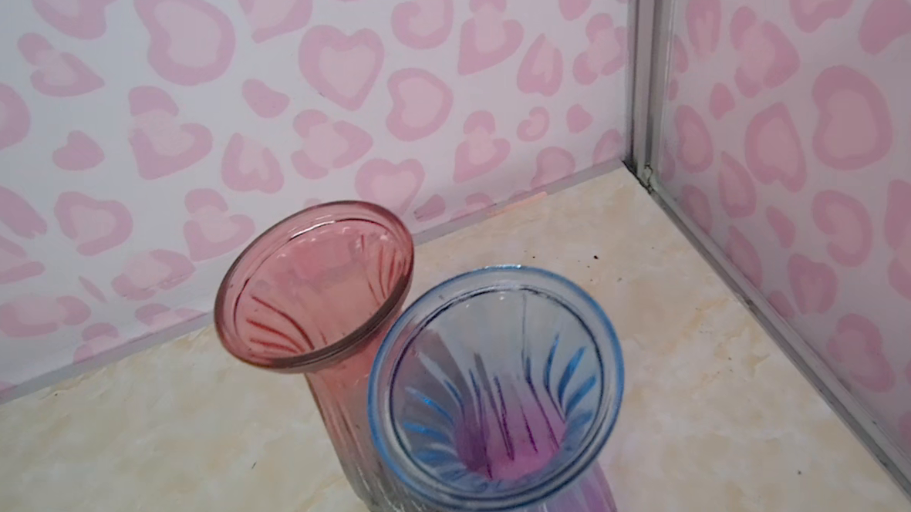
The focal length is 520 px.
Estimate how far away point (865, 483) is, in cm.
35.7
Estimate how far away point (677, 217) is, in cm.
60.7
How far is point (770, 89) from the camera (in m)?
0.430
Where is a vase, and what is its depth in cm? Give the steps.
Position in the image: (524, 486)
Endpoints: (377, 448), (599, 451)
Span in pixels = sqrt((599 - 377)^2 + (451 - 448)^2) = 222 px
Physical span: about 8.0 cm
Depth = focal length * physical span / span in pixels = 520 * 8.0 / 222 = 18.7 cm
